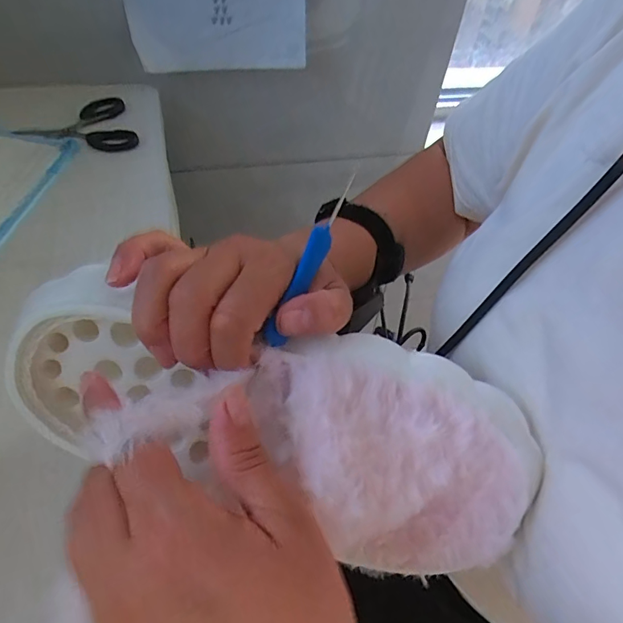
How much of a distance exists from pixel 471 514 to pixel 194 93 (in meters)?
0.580

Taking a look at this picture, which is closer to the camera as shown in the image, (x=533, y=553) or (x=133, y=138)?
(x=533, y=553)

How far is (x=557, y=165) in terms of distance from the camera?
230 mm

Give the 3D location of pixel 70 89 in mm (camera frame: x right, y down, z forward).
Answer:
(-305, -282, 567)

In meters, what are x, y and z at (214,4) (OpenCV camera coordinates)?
(-0.112, -0.356, 0.517)

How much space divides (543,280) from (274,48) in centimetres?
48.8

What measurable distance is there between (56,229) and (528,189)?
38.8cm

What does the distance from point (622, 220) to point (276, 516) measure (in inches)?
7.25

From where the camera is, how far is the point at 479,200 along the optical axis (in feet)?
1.113

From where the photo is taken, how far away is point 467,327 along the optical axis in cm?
25.9

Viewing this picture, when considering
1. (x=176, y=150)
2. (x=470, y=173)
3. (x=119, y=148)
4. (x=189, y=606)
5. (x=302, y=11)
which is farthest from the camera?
(x=176, y=150)

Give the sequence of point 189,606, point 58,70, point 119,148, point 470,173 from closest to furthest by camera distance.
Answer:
point 189,606 < point 470,173 < point 119,148 < point 58,70

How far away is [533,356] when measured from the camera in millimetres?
226

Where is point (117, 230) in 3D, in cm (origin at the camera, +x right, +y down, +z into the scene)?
(-19.4, -8.1, 44.6)

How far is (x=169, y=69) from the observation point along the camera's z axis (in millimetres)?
550

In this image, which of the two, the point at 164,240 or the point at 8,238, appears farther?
the point at 8,238

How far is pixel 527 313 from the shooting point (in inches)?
9.06

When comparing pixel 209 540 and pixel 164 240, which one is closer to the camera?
pixel 209 540

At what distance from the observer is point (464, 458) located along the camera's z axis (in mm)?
203

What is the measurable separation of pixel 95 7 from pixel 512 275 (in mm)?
632

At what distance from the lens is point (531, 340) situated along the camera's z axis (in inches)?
8.95

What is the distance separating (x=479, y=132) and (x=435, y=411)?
0.723 feet

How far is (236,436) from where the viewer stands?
161 mm
